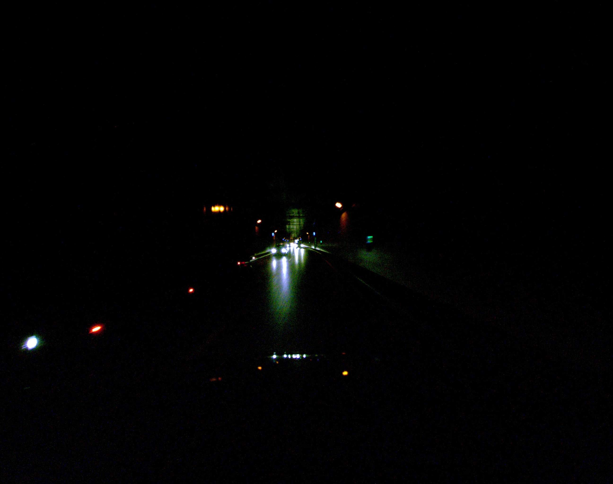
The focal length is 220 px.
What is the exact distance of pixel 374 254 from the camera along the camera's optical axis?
9.05m

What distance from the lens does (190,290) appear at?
13.2ft

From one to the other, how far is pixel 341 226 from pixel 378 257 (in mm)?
9305

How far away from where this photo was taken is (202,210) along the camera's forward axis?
14.7 feet

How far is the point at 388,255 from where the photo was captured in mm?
7305

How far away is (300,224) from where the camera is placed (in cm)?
3558

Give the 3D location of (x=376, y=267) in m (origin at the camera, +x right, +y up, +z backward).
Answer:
(2.78, -0.94, -8.67)

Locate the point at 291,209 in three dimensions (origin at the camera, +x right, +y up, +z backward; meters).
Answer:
(-1.40, 3.11, -19.24)

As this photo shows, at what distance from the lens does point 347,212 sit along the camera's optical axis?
1466 centimetres

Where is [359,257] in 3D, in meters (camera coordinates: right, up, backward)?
(2.79, -0.67, -11.57)

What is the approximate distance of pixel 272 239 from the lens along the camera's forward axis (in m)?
42.8

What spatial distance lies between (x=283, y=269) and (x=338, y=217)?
786 cm

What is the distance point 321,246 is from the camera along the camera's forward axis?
3535cm

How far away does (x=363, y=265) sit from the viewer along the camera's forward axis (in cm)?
1072
